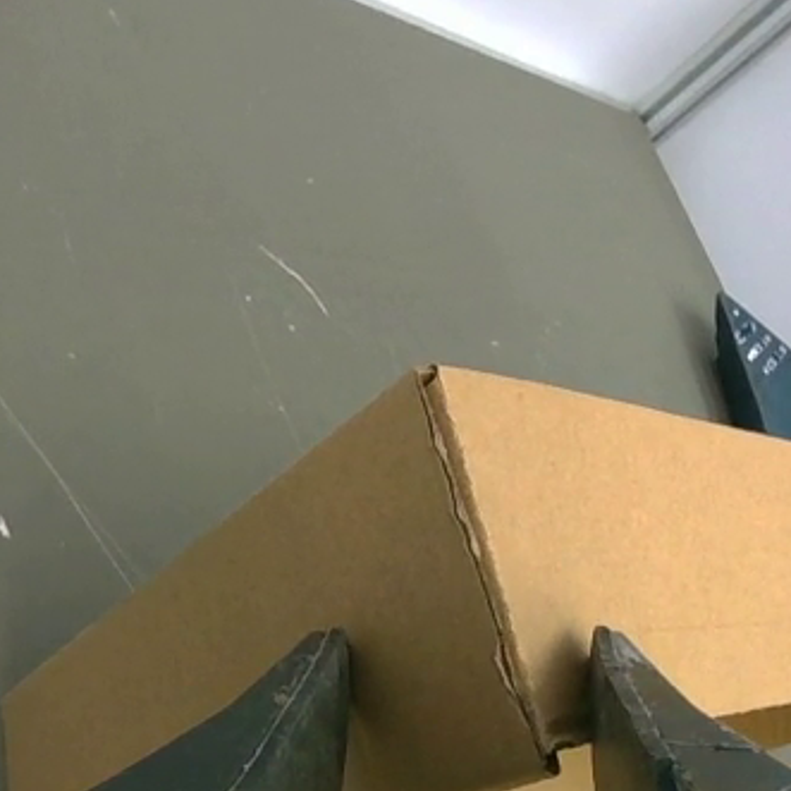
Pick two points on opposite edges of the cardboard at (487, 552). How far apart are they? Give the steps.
Actual span: about 6.3 cm
Edges: (452, 368), (532, 778)
Apparent span = sqrt((532 - 452)^2 + (778 - 368)^2) = 418 px
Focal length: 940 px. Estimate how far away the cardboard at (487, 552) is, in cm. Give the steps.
Depth = focal length * actual span / apparent span = 940 * 6.3 / 418 = 14.2 cm
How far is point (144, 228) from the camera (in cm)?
35.5
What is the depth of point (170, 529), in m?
0.309
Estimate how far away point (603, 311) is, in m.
0.576
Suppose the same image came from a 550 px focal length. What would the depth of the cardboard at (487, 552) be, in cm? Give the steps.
Depth = focal length * actual span / apparent span = 550 * 6.3 / 418 = 8.3 cm
